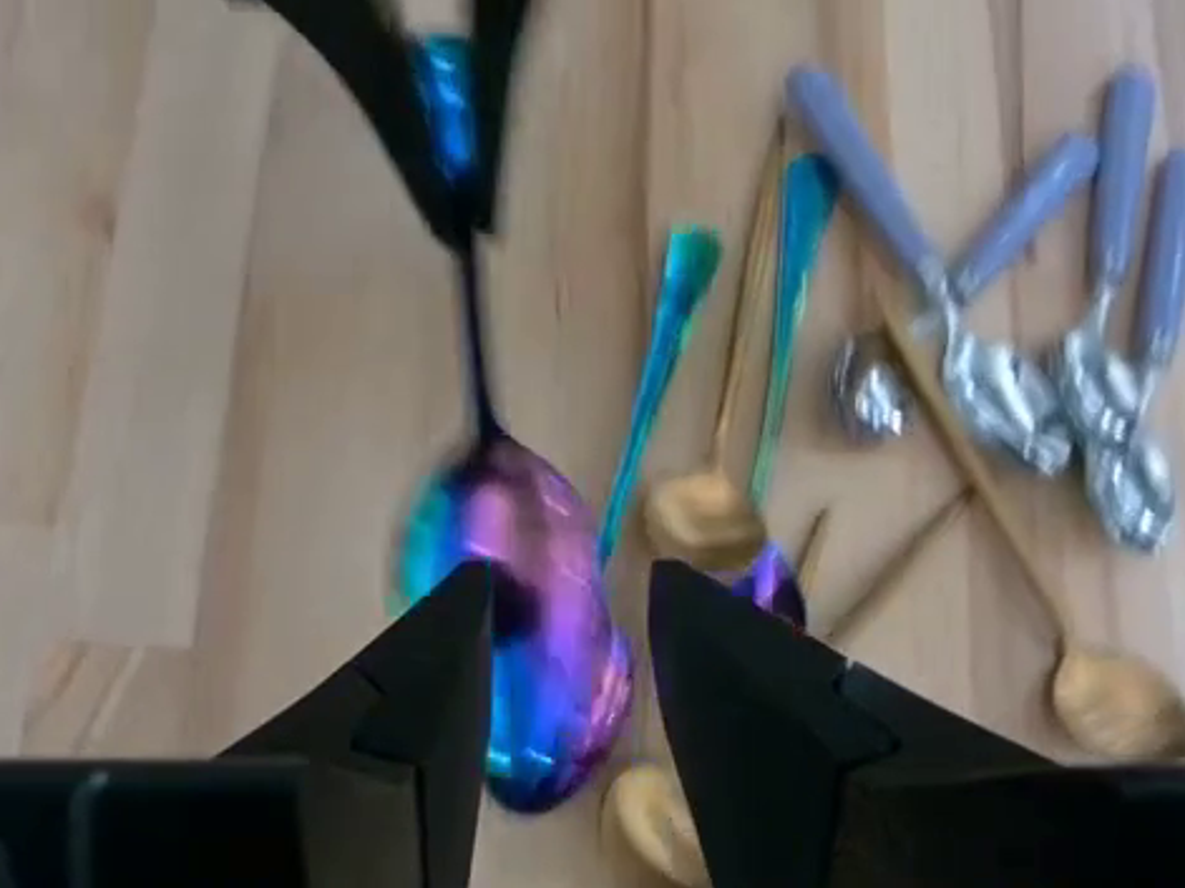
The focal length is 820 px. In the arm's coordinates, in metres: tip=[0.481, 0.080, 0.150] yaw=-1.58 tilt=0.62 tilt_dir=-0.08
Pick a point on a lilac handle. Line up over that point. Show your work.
Lilac handle: at (1183, 169)
Going straight down, the gripper lands at: (512, 637)
Offset right in the image ≈ 0.254 m
Offset up in the image ≈ 0.174 m
Image right, in the arm's axes = (cos(yaw), sin(yaw)) = (cos(-1.58), sin(-1.58)) = (-0.009, -1.000)
Image up, in the arm's axes = (-sin(yaw), cos(yaw)) = (1.000, -0.009)
Move = offset right * image right + offset up * image up = 0.254 * (-0.009, -1.000) + 0.174 * (1.000, -0.009) = (0.172, -0.256) m
Goal = tip + move = (0.481, 0.080) + (0.172, -0.256) = (0.653, -0.176) m
Distance to move = sqrt(0.172^2 + (-0.256)^2) = 0.308 m
Already lined up (within 0.02 m)? 0.308 >= 0.02, so no
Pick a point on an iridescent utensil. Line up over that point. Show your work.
Iridescent utensil: at (693, 242)
Going straight down, the gripper lands at: (512, 637)
Offset right in the image ≈ 0.064 m
Offset up in the image ≈ 0.138 m
Image right, in the arm's axes = (cos(yaw), sin(yaw)) = (cos(-1.58), sin(-1.58)) = (-0.009, -1.000)
Image up, in the arm's axes = (-sin(yaw), cos(yaw)) = (1.000, -0.009)
Move = offset right * image right + offset up * image up = 0.064 * (-0.009, -1.000) + 0.138 * (1.000, -0.009) = (0.137, -0.065) m
Goal = tip + move = (0.481, 0.080) + (0.137, -0.065) = (0.618, 0.015) m
Distance to move = sqrt(0.137^2 + (-0.065)^2) = 0.152 m
Already lined up (within 0.02 m)? 0.152 >= 0.02, so no
